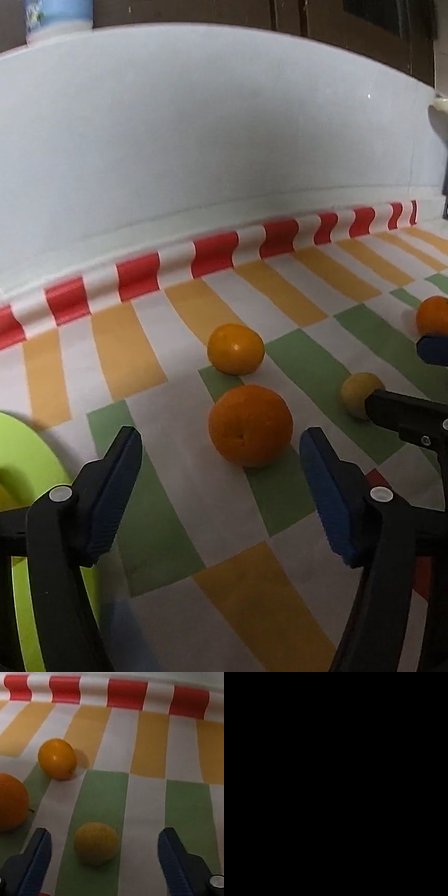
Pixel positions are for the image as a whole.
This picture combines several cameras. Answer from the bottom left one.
Any idea how wide the yellow fruit at pixel x=96, y=843 is?
about 0.028m
Depth of the yellow fruit at pixel x=96, y=843 from the viewer?
about 0.142m
